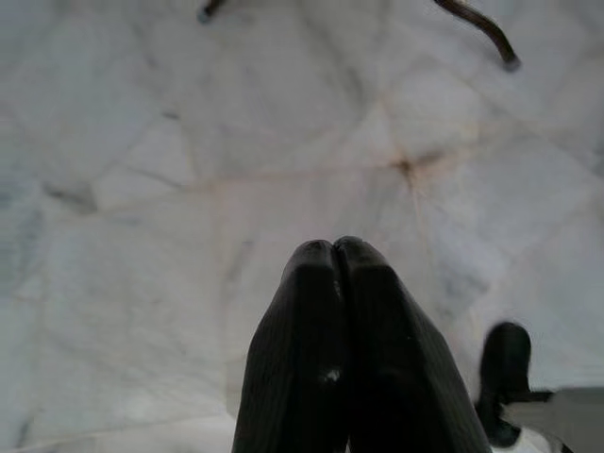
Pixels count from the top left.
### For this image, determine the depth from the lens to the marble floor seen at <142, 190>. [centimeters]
79.1 cm

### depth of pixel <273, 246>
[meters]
0.710 m

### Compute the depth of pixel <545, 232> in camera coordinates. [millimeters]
702 mm

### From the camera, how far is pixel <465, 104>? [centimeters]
77.6 cm

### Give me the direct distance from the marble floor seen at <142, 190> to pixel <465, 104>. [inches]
27.0 in

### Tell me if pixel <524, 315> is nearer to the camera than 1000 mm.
yes

